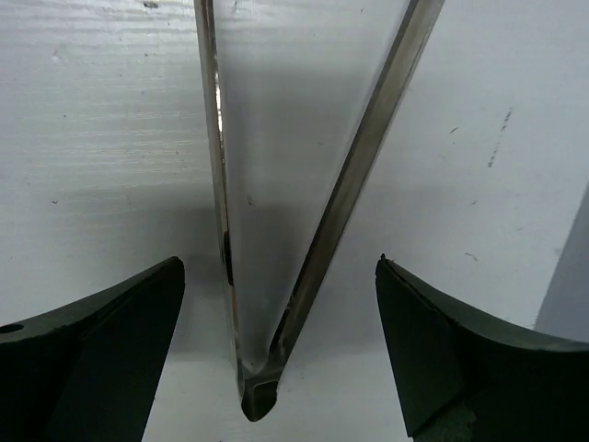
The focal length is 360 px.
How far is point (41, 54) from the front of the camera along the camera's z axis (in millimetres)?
134

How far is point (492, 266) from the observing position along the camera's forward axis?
0.209 meters

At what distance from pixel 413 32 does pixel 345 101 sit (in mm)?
41

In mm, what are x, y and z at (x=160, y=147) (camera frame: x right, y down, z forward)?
(-57, -34, 153)

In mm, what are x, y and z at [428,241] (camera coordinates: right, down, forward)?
(73, 8, 196)

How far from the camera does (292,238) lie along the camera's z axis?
7.03 inches

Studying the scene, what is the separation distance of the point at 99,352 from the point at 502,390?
87 millimetres

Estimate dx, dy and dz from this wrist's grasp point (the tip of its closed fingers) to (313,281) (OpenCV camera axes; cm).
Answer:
(1.6, 1.2, 3.9)

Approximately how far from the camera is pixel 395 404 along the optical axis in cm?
23.2

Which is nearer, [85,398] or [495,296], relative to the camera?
[85,398]

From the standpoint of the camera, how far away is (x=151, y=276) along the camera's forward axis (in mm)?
120

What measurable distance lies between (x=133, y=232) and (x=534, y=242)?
8.63 inches

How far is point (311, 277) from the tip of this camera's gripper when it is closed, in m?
0.042

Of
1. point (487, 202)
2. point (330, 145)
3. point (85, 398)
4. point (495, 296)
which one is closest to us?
point (85, 398)

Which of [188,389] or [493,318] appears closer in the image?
[493,318]

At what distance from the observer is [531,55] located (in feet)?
0.568

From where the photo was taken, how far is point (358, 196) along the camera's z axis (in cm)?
17.5

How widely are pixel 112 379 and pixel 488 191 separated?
0.190 meters

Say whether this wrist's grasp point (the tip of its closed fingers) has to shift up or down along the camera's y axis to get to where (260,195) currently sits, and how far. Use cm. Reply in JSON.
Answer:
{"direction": "up", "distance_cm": 3.1}

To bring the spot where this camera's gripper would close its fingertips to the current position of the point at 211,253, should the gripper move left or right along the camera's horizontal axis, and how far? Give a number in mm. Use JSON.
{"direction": "left", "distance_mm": 34}

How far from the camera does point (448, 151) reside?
0.180m

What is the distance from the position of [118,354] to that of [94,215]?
8.4 centimetres

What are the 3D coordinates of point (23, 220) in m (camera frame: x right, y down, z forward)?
(-0.116, -0.003, 0.153)

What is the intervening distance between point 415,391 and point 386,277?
4.3cm

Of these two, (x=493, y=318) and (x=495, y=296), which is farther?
(x=495, y=296)

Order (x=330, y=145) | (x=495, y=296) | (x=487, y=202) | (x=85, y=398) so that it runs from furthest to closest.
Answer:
(x=495, y=296) > (x=487, y=202) > (x=330, y=145) > (x=85, y=398)

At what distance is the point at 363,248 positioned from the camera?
0.189 meters
